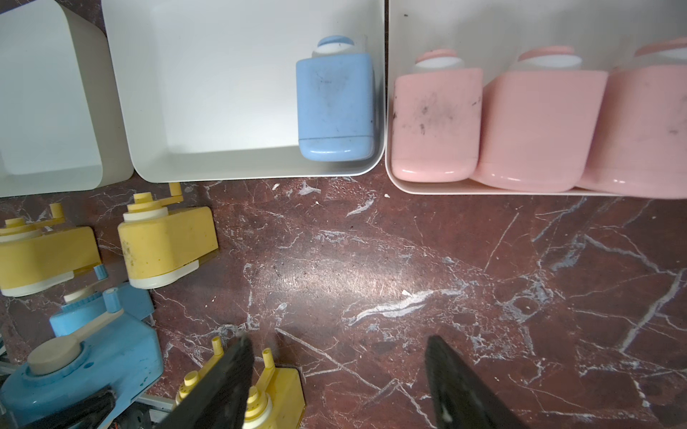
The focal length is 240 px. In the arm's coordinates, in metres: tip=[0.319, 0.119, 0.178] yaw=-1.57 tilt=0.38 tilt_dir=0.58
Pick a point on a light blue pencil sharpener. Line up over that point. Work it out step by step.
Light blue pencil sharpener: pixel (335, 76)
Where the gripper would land: (373, 238)
Offset right in the picture ≈ -0.022 m
Offset up in the picture ≈ 0.122 m
Picture right, in the arm's axes = (cos(yaw), sin(yaw)) = (cos(-1.57), sin(-1.57)) = (0.001, -1.000)
Picture up, in the arm's axes = (-sin(yaw), cos(yaw)) = (1.000, 0.001)
Move = offset right * picture right + offset up * picture up = -0.022 * (0.001, -1.000) + 0.122 * (1.000, 0.001) = (0.122, 0.022) m
New position = tip + move = (0.319, 0.119) + (0.122, 0.022) = (0.441, 0.141) m
Distance to move = sqrt(0.122^2 + 0.022^2) = 0.124 m
Already lined up (within 0.02 m)? 0.124 >= 0.02, so no
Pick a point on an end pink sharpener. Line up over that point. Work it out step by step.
End pink sharpener: pixel (437, 95)
Where the gripper would land: (373, 238)
Offset right in the picture ≈ 0.043 m
Offset up in the picture ≈ 0.108 m
Picture right, in the arm's axes = (cos(yaw), sin(yaw)) = (cos(-1.57), sin(-1.57)) = (0.001, -1.000)
Picture up, in the arm's axes = (-sin(yaw), cos(yaw)) = (1.000, 0.001)
Move = offset right * picture right + offset up * picture up = 0.043 * (0.001, -1.000) + 0.108 * (1.000, 0.001) = (0.108, -0.043) m
New position = tip + move = (0.319, 0.119) + (0.108, -0.043) = (0.427, 0.076) m
Distance to move = sqrt(0.108^2 + (-0.043)^2) = 0.116 m
Already lined up (within 0.02 m)? 0.116 >= 0.02, so no
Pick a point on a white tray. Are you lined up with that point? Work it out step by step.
White tray: pixel (206, 57)
Where the gripper would land: (373, 238)
Offset right in the picture ≈ -0.183 m
Offset up in the picture ≈ 0.178 m
Picture right, in the arm's axes = (cos(yaw), sin(yaw)) = (cos(-1.57), sin(-1.57)) = (0.001, -1.000)
Picture up, in the arm's axes = (-sin(yaw), cos(yaw)) = (1.000, 0.001)
Move = offset right * picture right + offset up * picture up = -0.183 * (0.001, -1.000) + 0.178 * (1.000, 0.001) = (0.178, 0.183) m
New position = tip + move = (0.319, 0.119) + (0.178, 0.183) = (0.497, 0.302) m
Distance to move = sqrt(0.178^2 + 0.183^2) = 0.255 m
Lined up (within 0.02 m)? 0.255 >= 0.02, so no
